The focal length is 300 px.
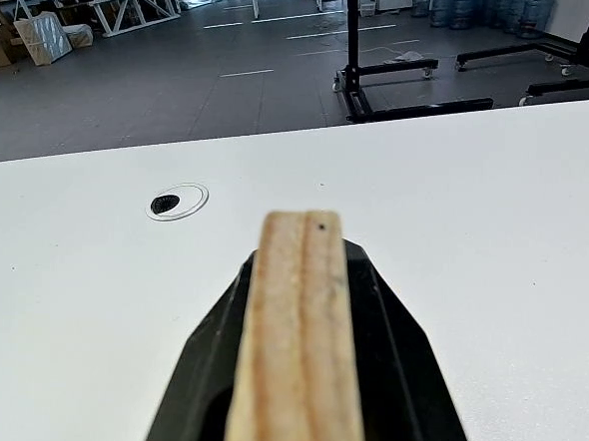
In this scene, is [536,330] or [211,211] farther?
[211,211]

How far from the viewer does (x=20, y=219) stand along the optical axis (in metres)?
0.31

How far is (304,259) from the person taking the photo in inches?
2.69

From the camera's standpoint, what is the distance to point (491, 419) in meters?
0.14

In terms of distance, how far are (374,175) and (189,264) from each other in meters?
0.20

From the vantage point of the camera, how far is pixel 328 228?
7.8 centimetres

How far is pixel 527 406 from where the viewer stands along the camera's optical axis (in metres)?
0.15

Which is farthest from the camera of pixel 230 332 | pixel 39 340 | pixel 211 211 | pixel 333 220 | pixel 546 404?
pixel 211 211

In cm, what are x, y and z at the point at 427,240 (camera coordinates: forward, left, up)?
(23.6, -10.5, -1.6)

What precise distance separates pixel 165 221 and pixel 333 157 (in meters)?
0.19

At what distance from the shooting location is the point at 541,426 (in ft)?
0.46

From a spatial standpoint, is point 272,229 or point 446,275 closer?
point 272,229

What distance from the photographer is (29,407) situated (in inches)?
6.81

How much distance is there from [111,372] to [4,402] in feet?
0.20

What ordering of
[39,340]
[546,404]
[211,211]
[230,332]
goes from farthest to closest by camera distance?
[211,211] → [39,340] → [546,404] → [230,332]

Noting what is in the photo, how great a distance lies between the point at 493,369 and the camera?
161 mm

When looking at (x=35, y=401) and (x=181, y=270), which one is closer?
(x=35, y=401)

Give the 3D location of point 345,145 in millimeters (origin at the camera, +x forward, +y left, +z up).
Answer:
(358, -61, 88)

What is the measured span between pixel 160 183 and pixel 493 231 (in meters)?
0.32

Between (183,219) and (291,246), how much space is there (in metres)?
0.24

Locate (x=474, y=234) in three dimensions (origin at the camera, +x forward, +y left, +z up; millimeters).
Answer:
(236, -141, -12)

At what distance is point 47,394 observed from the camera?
178 mm

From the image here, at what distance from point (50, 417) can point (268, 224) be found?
0.632ft
